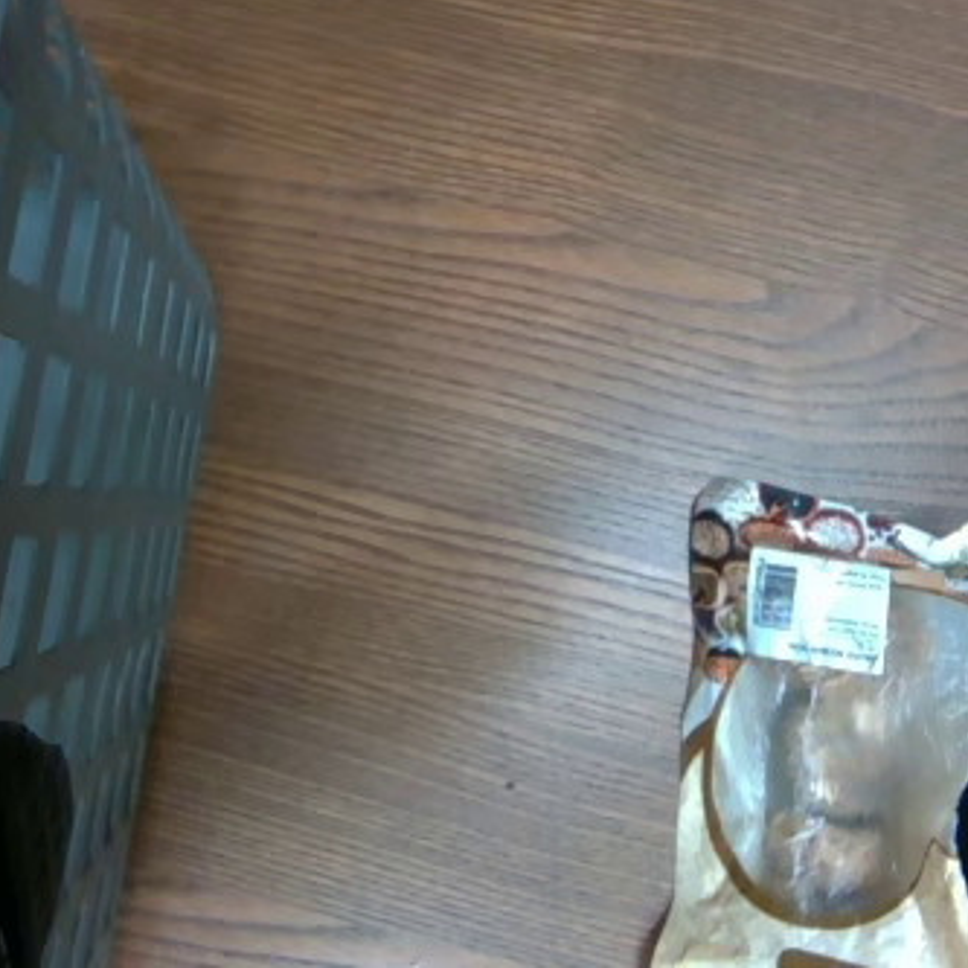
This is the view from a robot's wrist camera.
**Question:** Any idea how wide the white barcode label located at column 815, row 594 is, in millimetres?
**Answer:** 48 mm

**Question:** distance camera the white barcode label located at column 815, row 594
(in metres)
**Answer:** 0.340 m

